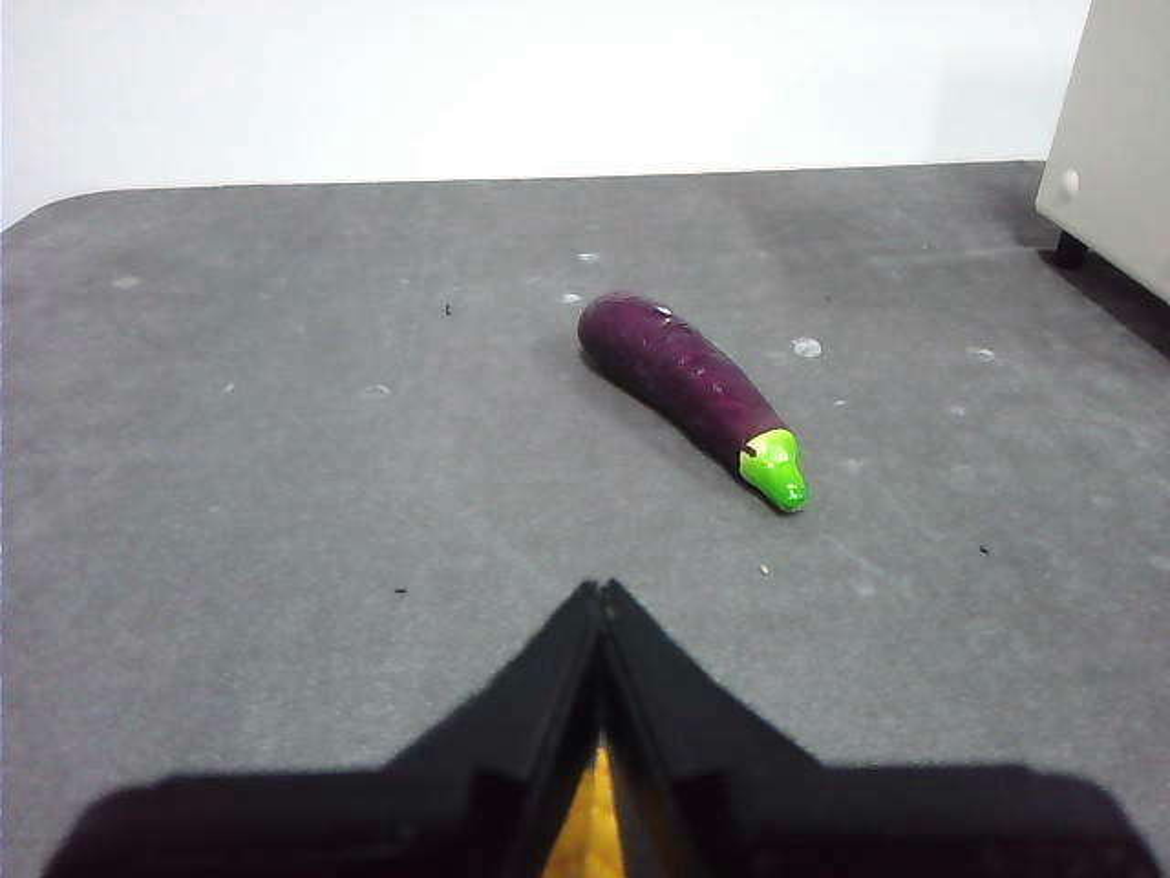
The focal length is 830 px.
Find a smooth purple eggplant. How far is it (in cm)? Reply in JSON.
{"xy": [686, 383], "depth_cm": 36.8}
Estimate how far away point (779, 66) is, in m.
0.69
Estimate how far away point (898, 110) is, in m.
0.72
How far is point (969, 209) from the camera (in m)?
0.65
